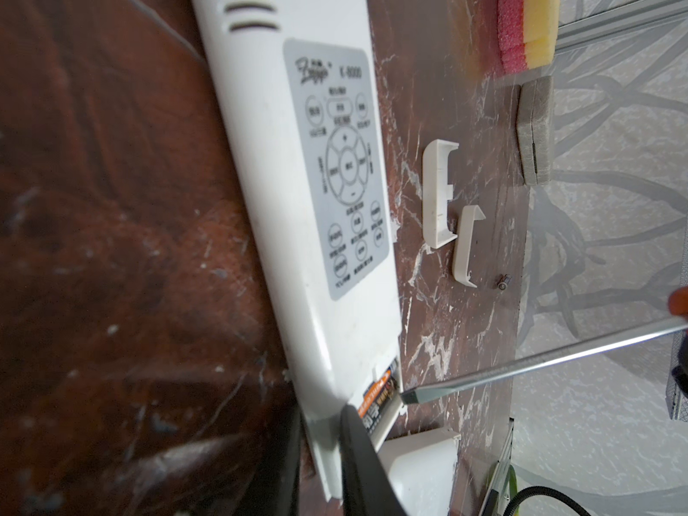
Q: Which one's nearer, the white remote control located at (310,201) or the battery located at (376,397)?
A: the white remote control
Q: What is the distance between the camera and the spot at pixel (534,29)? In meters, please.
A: ~0.275 meters
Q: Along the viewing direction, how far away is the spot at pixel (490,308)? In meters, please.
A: ~0.367 meters
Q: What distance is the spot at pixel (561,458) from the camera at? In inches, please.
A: ~24.1 inches
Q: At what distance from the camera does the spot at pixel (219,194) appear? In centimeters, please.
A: ~7.0 centimeters
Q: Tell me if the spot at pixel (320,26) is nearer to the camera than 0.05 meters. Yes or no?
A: no
